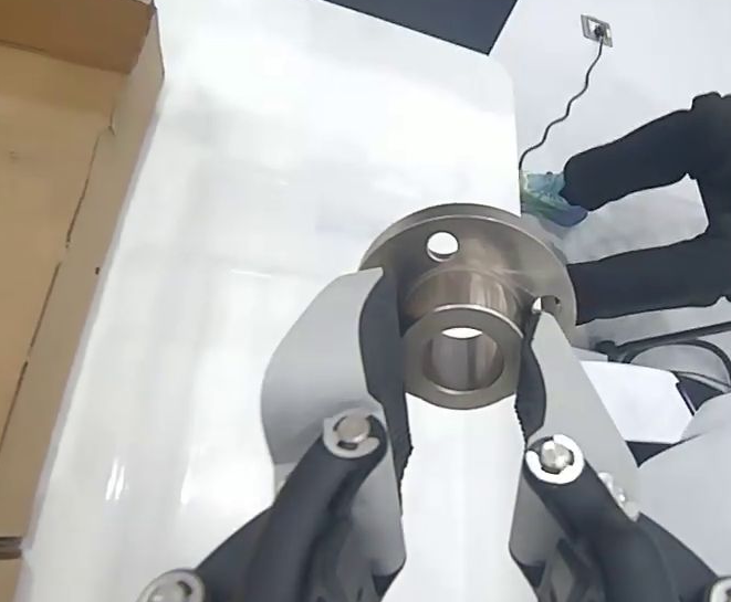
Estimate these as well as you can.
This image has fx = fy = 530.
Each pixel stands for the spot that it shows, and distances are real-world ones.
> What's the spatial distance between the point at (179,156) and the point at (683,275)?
0.912 m
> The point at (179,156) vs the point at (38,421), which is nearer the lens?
the point at (38,421)
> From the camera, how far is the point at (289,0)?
0.478 m
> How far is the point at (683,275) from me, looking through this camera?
0.933 m
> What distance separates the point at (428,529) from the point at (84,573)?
0.187 m
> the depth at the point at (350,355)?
0.100 m
